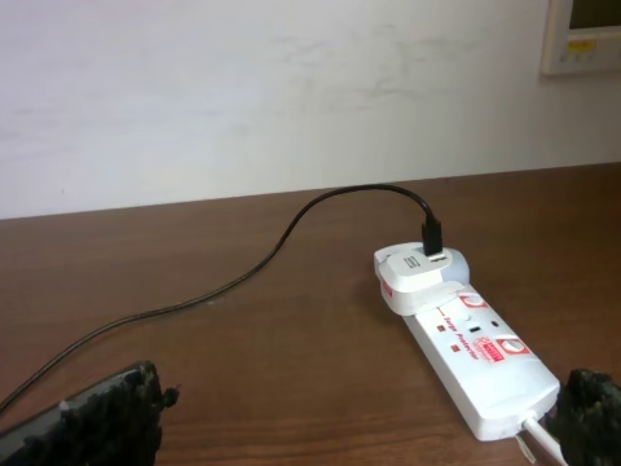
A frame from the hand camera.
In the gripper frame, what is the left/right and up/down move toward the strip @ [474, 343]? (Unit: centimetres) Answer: To center the strip @ [474, 343] on the tool axis, the gripper moves 7.5 cm to the right and 12.3 cm down.
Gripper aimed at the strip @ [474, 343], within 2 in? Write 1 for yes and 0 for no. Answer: 0
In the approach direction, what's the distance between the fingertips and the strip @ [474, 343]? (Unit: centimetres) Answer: Depth-wise, along the approach, the strip @ [474, 343] lies in front of the fingers by 16.5 cm.
